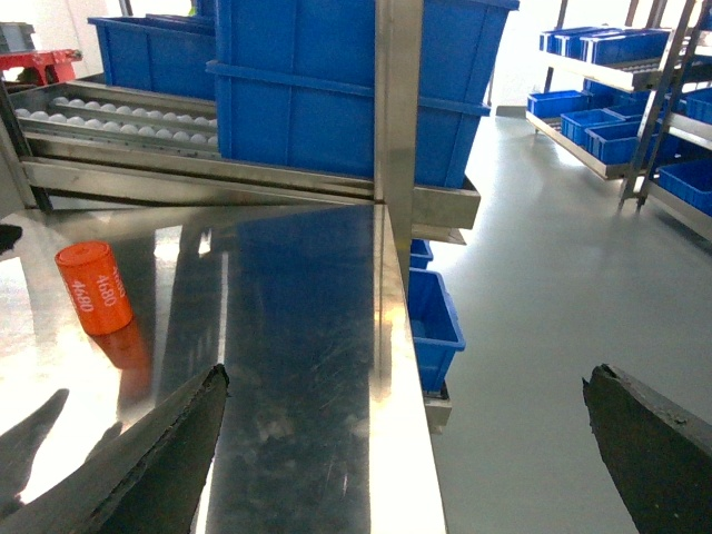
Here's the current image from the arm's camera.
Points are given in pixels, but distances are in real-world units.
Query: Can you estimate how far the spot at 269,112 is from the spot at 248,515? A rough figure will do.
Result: 66 centimeters
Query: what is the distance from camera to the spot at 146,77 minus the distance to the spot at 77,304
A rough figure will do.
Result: 73 centimeters
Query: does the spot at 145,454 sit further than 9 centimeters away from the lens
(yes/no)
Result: no
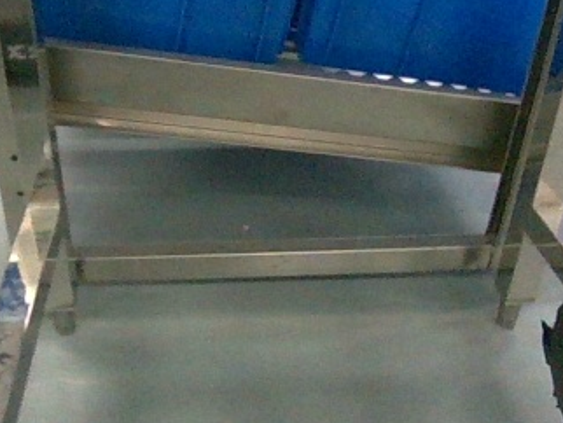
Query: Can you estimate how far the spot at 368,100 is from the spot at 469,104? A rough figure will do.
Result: 13 centimeters
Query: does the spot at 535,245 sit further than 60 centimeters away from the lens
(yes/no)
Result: yes
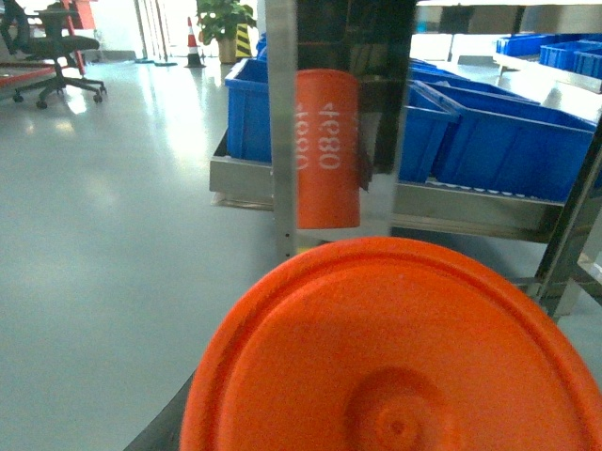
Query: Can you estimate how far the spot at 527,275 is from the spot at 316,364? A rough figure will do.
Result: 117 centimeters
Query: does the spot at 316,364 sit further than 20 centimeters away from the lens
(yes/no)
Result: no
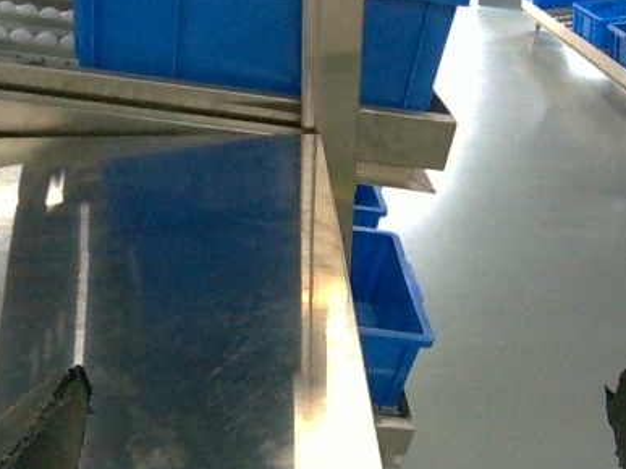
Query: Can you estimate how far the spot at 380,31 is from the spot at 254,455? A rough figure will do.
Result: 58 centimeters
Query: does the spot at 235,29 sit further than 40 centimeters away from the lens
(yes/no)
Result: yes
